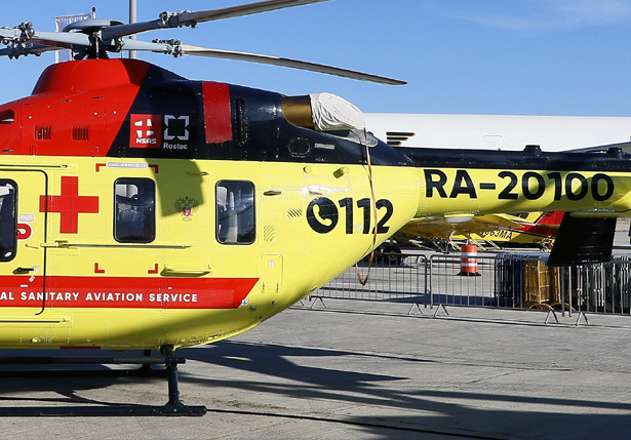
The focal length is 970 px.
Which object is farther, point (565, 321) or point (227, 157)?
point (565, 321)

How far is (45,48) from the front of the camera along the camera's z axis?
917cm

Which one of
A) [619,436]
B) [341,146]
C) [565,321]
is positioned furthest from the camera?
[565,321]

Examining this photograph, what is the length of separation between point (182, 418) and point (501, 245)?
84.9 feet

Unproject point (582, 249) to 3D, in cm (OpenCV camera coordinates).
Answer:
(310, 35, 1156)

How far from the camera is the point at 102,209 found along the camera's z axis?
9.17m

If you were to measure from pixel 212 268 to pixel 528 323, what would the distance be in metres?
9.52

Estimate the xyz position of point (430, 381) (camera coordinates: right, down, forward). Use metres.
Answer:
(1.32, 1.87, 11.30)

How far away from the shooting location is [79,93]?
933 centimetres

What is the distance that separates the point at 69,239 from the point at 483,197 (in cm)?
452

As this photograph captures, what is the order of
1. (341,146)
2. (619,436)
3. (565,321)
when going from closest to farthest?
(619,436)
(341,146)
(565,321)

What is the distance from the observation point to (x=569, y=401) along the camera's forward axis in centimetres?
1005

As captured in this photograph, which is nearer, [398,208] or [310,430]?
[310,430]

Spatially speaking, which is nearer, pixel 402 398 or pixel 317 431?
pixel 317 431

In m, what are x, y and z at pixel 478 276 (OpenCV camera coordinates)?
(4.60, 1.60, 27.80)

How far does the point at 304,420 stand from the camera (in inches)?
351

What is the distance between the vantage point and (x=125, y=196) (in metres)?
9.26

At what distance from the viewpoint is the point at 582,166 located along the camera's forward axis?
11015mm

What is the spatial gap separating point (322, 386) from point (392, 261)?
64.5ft

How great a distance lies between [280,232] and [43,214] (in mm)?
2343

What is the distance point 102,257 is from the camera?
9.14 metres

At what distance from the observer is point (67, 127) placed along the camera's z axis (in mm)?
9200

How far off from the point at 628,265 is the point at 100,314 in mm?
12839
